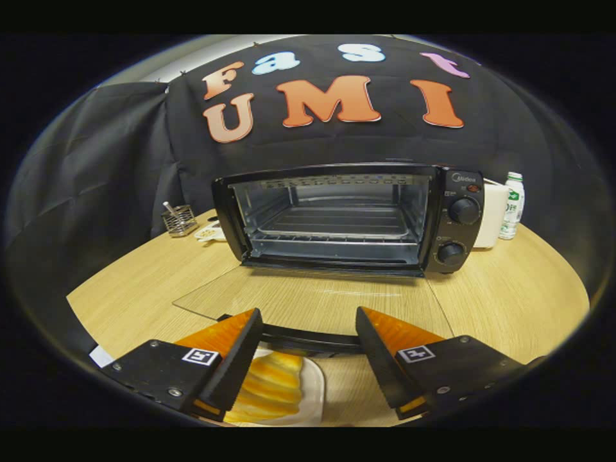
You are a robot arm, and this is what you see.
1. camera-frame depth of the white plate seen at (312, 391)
12.9 cm.
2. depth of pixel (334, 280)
29.0 cm.
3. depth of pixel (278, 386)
13.0 cm.
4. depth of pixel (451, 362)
5.5 cm.
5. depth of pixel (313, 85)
58.0 cm.
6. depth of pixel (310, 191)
51.7 cm.
